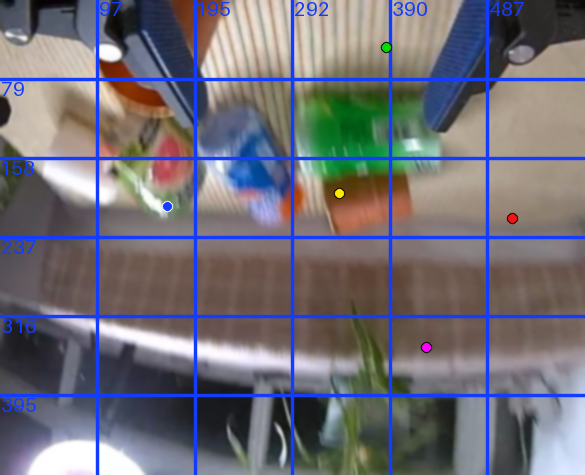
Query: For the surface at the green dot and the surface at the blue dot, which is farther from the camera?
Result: The surface at the blue dot is the farther one.
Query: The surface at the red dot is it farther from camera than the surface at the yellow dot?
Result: yes
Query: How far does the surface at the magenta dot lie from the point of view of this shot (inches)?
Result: 15.6 in or so.
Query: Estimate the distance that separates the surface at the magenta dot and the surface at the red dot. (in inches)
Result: My estimate is 8.5 in.
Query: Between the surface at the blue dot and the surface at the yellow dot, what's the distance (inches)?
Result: Straight line: 6.9 in.
